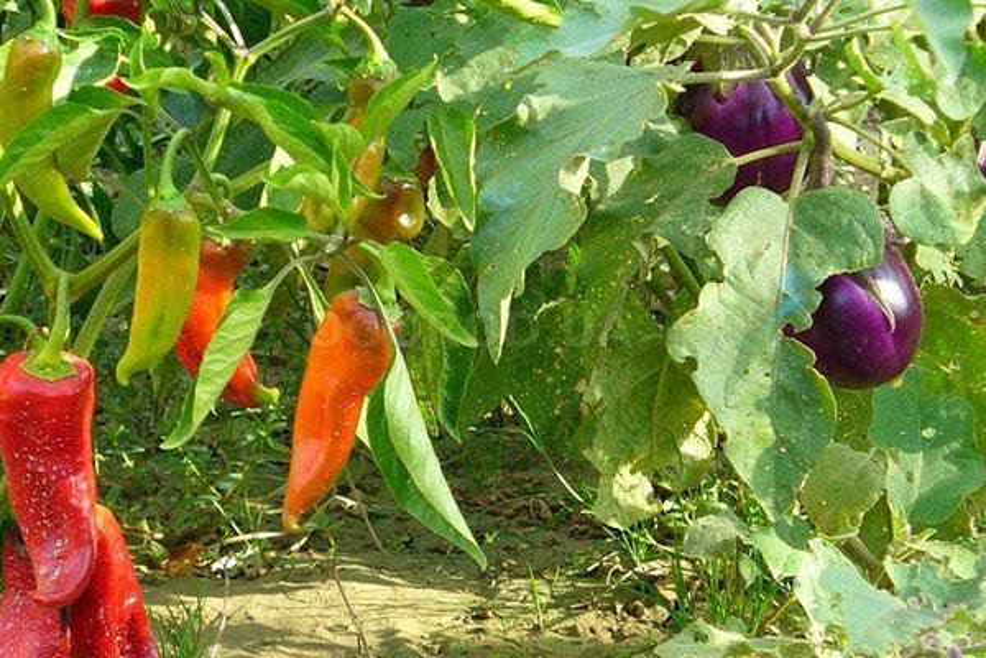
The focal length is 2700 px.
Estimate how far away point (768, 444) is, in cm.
135.4
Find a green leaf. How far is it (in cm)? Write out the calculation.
Location: (755, 323)
Edges: (758, 500), (801, 198)
Apparent size = sqrt((801 - 758)^2 + (500 - 198)^2) = 305 px
Physical size: about 15.4 cm
Depth = focal length * physical size / apparent size = 2700 * 15.4 / 305 = 136.3 cm
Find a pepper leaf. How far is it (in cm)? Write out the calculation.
Location: (414, 461)
Edges: (380, 387), (482, 568)
Apparent size = sqrt((482 - 380)^2 + (568 - 387)^2) = 208 px
Physical size: about 10.1 cm
Depth = focal length * physical size / apparent size = 2700 * 10.1 / 208 = 131.1 cm
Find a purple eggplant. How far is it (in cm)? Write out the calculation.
Location: (866, 324)
Edges: (832, 384), (903, 259)
Apparent size = sqrt((903 - 832)^2 + (384 - 259)^2) = 144 px
Physical size: about 7.5 cm
Depth = focal length * physical size / apparent size = 2700 * 7.5 / 144 = 140.6 cm
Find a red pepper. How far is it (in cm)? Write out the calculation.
Location: (334, 400)
Edges: (293, 530), (359, 295)
Apparent size = sqrt((359 - 293)^2 + (530 - 295)^2) = 244 px
Physical size: about 12.4 cm
Depth = focal length * physical size / apparent size = 2700 * 12.4 / 244 = 137.2 cm
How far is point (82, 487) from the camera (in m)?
1.466
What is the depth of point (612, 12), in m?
1.213
